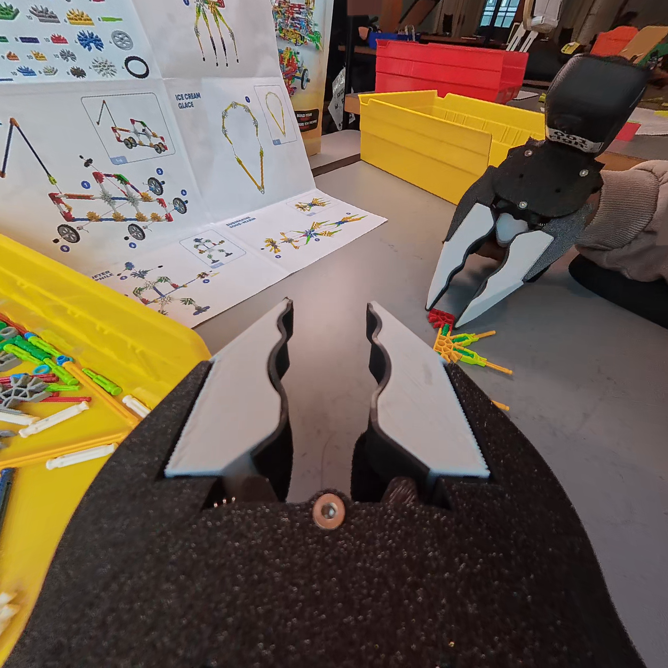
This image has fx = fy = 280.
[request] What depth would a depth sensor at the camera report for the spot at pixel (247, 605)?
[reply] Approximately 1.6 inches.
[request] I want to know how far the spot at pixel (268, 26) is from the camera.
[reply] Approximately 14.0 inches.
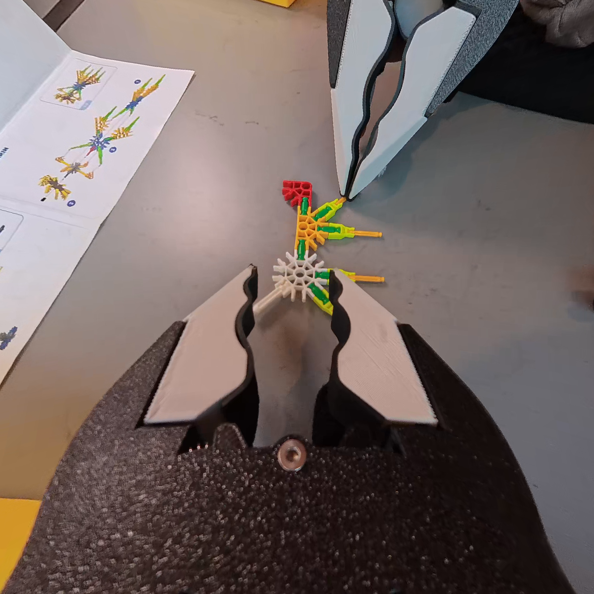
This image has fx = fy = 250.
[request] What depth would a depth sensor at the camera report for the spot at pixel (551, 12)?
[reply] Approximately 7.4 inches.
[request] I want to know how far the spot at pixel (358, 346) is from the camera.
[reply] Approximately 3.3 inches.
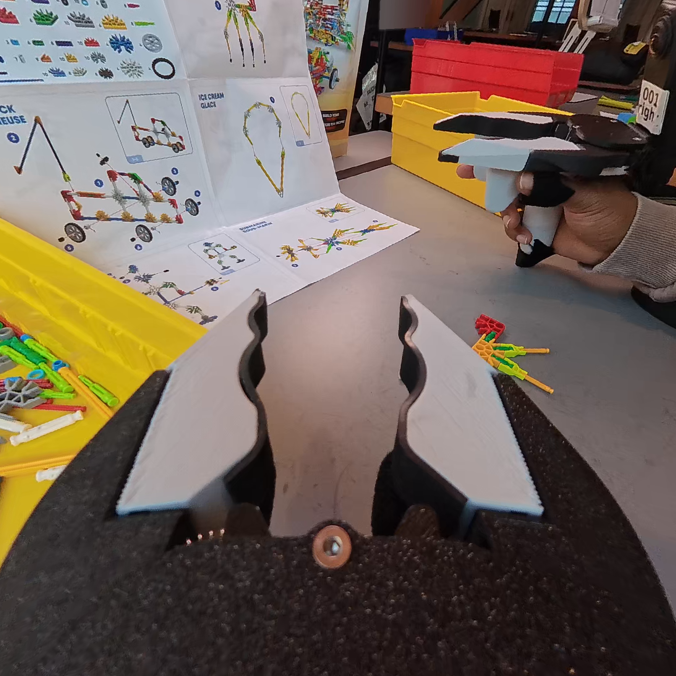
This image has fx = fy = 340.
[request] What depth would a depth sensor at the camera report for the spot at pixel (257, 45)?
[reply] Approximately 14.4 inches.
[request] I want to know how far the spot at pixel (226, 278) is from the camera.
[reply] Approximately 13.0 inches.
